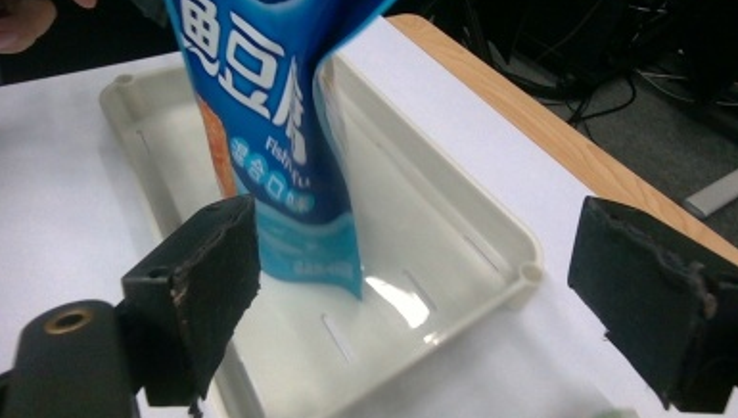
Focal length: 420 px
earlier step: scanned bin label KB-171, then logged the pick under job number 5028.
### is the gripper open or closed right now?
it's open

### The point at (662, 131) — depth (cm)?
Around 145.8 centimeters

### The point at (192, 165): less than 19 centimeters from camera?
No

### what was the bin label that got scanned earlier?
the bin label scanned was KB-171.

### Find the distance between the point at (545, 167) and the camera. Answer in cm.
Around 36.6 centimeters

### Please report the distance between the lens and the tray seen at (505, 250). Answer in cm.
Around 28.8 centimeters

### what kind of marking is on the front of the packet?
white chinese characters

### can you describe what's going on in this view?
a blue snack pouch with white writing is standing upright in a pale plastic tray on a white surface. the dark gripper jaws are in the foreground, and there's a wood-coloured edge with cables on the floor beyond it. part of someone's hand shows in the top left corner.

